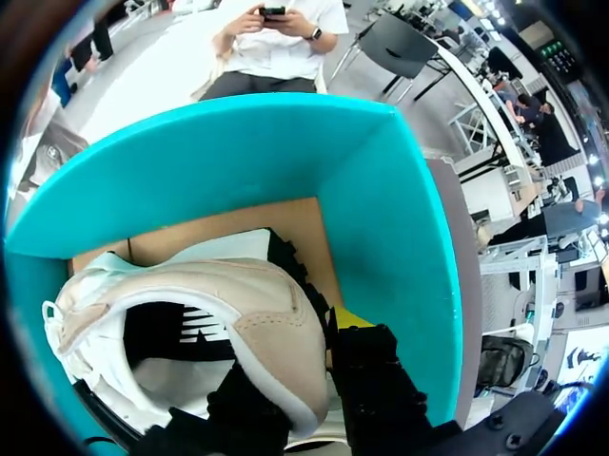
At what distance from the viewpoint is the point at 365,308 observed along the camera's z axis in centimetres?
15.8

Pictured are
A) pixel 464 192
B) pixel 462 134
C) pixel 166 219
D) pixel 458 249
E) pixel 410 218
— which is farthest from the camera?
pixel 462 134

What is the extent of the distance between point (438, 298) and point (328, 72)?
1.90 meters

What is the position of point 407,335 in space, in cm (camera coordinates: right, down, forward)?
(6.0, 6.8, 11.2)

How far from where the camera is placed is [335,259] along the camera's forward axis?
0.643ft

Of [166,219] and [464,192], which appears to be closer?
[166,219]

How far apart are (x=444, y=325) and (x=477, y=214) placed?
2.07 metres

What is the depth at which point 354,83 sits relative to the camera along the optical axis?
1.40 meters

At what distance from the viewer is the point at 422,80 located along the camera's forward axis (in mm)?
1886

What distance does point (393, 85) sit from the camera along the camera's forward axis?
146.7 cm

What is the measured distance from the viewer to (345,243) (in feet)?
0.56

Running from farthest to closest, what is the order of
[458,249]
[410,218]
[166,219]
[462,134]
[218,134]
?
[462,134], [458,249], [166,219], [410,218], [218,134]

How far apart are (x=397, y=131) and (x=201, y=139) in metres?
0.09

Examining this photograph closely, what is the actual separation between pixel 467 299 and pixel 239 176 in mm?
405

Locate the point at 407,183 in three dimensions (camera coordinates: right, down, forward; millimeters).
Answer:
(45, -25, 92)

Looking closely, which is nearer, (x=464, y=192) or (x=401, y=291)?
(x=401, y=291)

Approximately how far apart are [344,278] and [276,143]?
0.443ft

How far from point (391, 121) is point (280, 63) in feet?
2.38

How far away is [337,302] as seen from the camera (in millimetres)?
198

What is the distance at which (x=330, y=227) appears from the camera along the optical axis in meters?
0.19

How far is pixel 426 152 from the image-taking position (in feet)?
4.97

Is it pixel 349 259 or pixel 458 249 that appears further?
pixel 458 249

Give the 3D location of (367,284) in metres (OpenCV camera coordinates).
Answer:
(0.039, 0.040, 0.150)
